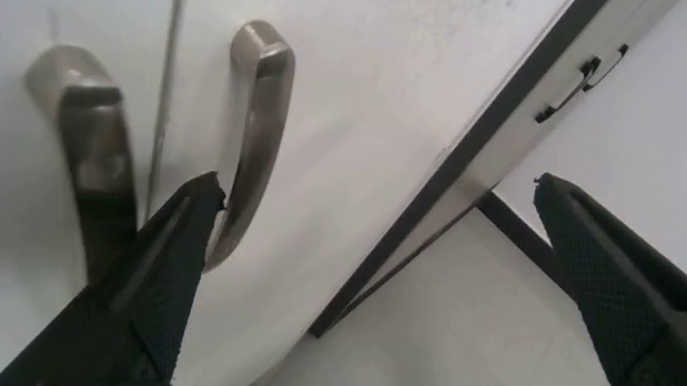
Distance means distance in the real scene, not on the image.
Pixel (594,128) and pixel (665,161) sit about 15 cm from each other.
The front-to-back separation from pixel (665,161) back to pixel (556,328) is 21 cm.
The camera sees pixel (628,164) at a depth of 90 cm.
